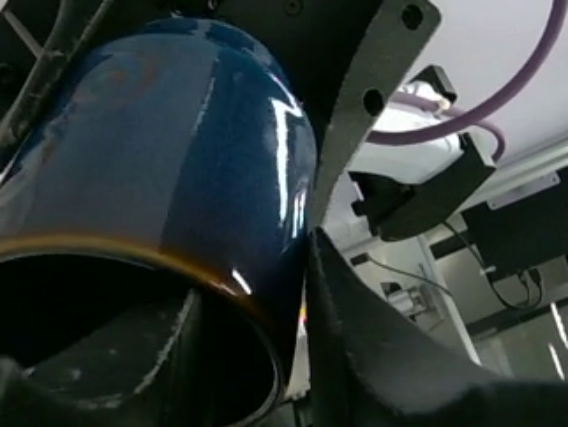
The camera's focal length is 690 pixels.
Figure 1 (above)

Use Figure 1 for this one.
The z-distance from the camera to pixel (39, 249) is 10.7 cm.
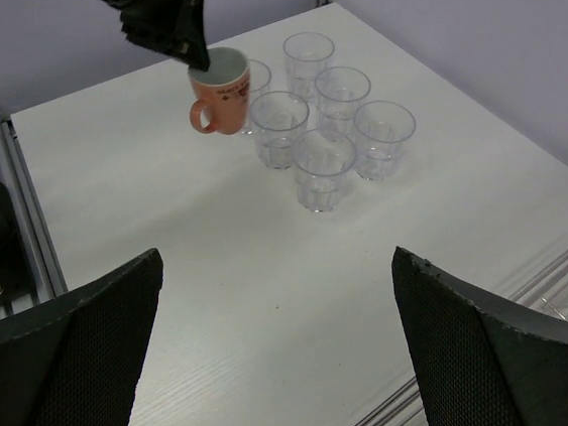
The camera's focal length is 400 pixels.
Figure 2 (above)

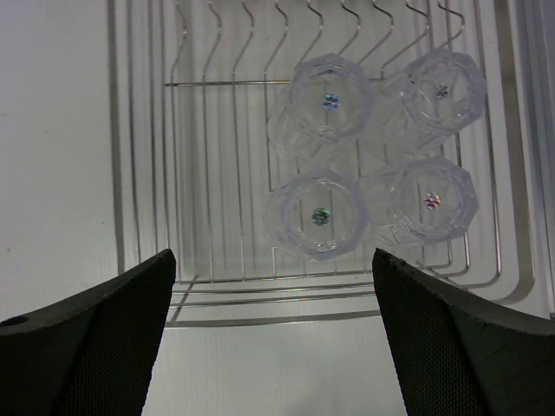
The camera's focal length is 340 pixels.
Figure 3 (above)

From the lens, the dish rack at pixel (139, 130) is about 34.8 cm away.
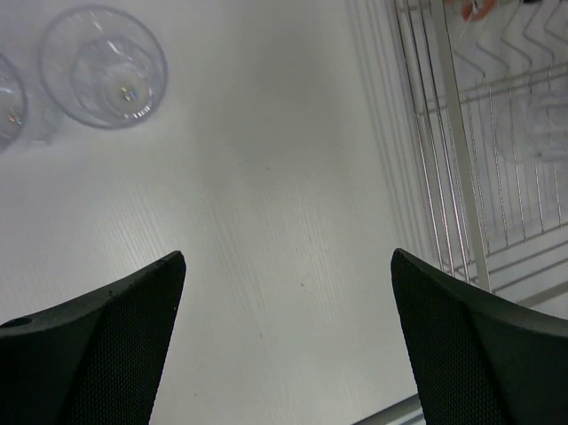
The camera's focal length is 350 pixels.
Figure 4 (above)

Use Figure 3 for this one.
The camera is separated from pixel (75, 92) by 34.6 cm.
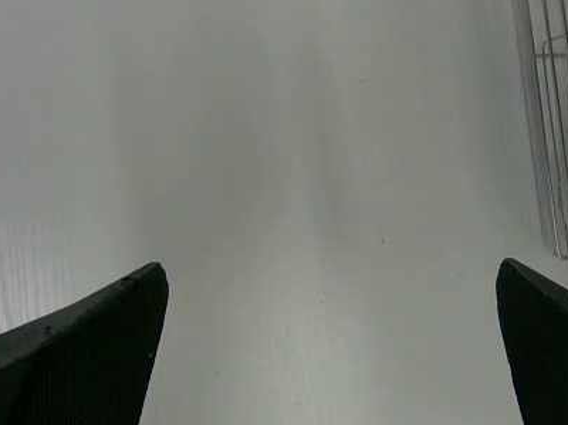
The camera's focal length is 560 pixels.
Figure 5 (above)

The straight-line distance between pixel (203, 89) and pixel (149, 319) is 31.7 cm.
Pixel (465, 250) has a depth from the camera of 49.1 cm.
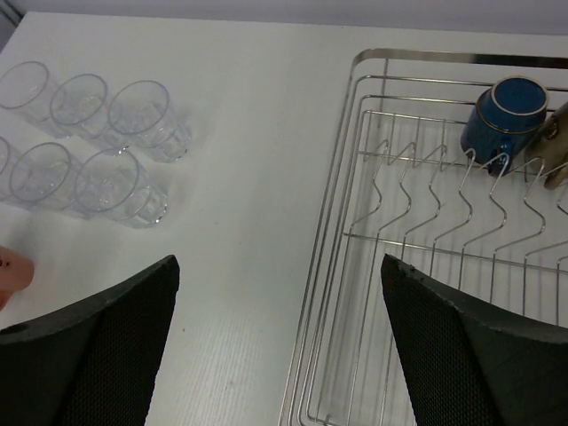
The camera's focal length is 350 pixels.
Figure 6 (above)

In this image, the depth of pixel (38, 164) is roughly 45.2 cm.
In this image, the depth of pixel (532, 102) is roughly 33.2 cm.
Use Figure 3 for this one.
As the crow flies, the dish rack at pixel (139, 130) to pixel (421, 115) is 26.7 cm.
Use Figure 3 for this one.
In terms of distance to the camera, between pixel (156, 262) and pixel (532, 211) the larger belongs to pixel (532, 211).
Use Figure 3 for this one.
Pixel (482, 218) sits 36.8 cm from the camera.
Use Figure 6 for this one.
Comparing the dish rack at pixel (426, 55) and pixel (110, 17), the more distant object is pixel (110, 17).
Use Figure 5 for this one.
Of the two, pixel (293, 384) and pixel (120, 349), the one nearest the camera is pixel (120, 349).
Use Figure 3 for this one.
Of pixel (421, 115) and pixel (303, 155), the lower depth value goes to pixel (421, 115).
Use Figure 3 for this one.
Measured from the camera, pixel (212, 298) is 34.4 cm away.
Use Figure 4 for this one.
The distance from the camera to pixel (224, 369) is 38.8 cm.
